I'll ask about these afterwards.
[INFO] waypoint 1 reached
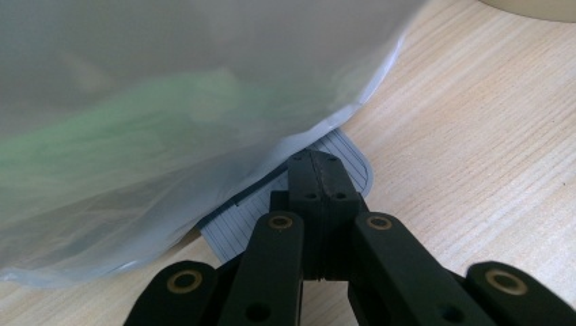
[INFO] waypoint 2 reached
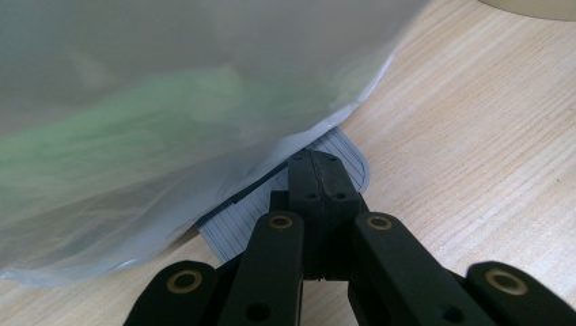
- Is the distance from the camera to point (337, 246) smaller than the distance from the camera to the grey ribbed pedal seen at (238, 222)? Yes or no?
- Yes
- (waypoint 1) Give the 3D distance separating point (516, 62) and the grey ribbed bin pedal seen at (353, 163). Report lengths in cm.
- About 10 cm
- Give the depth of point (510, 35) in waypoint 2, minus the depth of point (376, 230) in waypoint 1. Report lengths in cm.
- 8 cm
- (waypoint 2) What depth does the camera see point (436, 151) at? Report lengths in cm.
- About 13 cm
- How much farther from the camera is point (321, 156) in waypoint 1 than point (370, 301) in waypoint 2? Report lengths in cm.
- 4 cm
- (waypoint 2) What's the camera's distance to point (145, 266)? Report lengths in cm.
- About 12 cm
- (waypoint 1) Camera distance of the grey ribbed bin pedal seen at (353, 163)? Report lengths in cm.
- About 13 cm
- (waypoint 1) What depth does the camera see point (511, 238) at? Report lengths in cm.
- About 11 cm
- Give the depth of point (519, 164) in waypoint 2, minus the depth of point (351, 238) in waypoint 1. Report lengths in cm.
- 4 cm
